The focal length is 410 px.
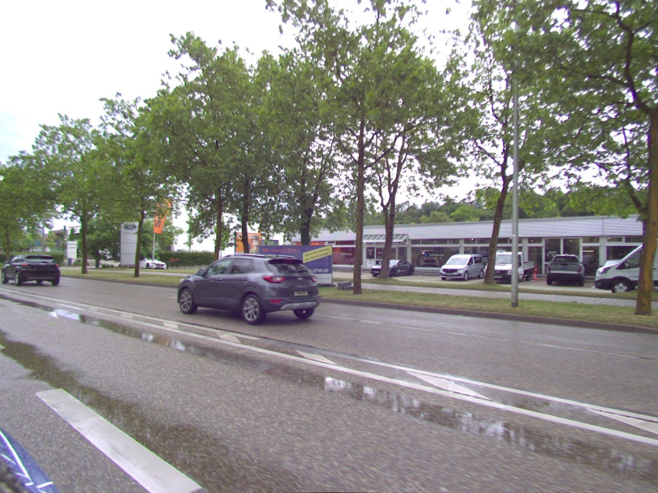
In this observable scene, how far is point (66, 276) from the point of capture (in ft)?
67.1

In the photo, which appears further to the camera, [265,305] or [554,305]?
[554,305]

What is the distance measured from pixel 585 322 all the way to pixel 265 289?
7.51 m

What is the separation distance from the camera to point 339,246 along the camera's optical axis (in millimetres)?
48775

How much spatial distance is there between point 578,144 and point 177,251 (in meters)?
56.9

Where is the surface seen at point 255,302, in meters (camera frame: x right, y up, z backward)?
(-1.53, -1.14, -8.55)

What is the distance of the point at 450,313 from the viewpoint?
38.4ft

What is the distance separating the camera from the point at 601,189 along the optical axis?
16285mm

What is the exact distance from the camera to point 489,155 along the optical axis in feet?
69.9

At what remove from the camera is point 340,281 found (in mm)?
8346

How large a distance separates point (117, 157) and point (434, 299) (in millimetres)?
22505

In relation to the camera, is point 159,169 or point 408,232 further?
point 408,232

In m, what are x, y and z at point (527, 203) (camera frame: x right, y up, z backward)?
(9.96, 2.07, -20.34)

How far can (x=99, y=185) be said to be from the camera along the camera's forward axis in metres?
26.3

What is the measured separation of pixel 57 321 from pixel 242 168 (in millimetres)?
10355

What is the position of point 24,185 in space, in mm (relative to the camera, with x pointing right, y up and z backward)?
(-22098, 4329, -30238)

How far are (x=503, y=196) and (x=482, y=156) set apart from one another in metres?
2.86

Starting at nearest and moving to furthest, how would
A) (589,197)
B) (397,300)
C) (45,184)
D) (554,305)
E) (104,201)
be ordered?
(554,305), (397,300), (589,197), (104,201), (45,184)

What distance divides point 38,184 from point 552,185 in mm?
35937

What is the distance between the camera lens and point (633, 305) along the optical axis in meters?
12.3

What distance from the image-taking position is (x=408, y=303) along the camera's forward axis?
1314 centimetres

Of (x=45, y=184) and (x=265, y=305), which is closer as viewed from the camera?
(x=265, y=305)

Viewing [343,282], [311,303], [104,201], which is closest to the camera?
[311,303]
